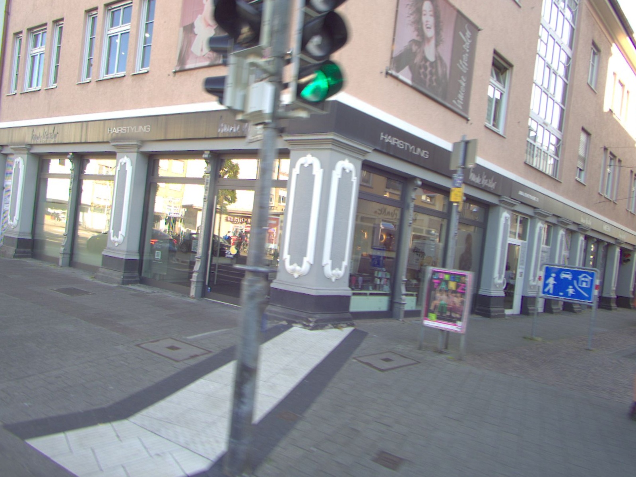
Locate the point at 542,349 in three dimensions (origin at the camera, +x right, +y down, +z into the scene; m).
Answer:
(4.07, 1.95, 7.18)

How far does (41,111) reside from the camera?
11.2 meters

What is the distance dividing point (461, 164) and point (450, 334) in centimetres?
261

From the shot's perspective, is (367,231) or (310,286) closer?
(310,286)

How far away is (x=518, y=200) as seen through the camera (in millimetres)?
11363

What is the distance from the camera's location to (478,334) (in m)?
7.92

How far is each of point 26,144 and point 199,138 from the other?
690cm

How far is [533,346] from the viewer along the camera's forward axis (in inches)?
291

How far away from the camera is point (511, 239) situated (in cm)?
1188

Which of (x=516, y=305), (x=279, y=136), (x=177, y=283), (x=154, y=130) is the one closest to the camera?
(x=279, y=136)

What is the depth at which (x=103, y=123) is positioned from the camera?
9.69m

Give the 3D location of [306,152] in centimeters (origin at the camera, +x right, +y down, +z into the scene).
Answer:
(-20, -145, 691)

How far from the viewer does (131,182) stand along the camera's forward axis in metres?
9.07

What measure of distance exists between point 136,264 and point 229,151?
359cm

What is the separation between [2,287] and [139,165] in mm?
3644

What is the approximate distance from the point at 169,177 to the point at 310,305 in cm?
468

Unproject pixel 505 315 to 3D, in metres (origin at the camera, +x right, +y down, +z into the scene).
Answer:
(5.27, 2.11, 11.18)

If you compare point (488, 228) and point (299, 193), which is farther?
point (488, 228)

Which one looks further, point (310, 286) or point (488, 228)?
point (488, 228)

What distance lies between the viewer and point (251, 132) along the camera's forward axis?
292 centimetres

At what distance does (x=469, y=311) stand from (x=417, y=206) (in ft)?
11.9

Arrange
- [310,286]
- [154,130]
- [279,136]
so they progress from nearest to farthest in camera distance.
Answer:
[279,136] < [310,286] < [154,130]

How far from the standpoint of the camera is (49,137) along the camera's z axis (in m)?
10.7
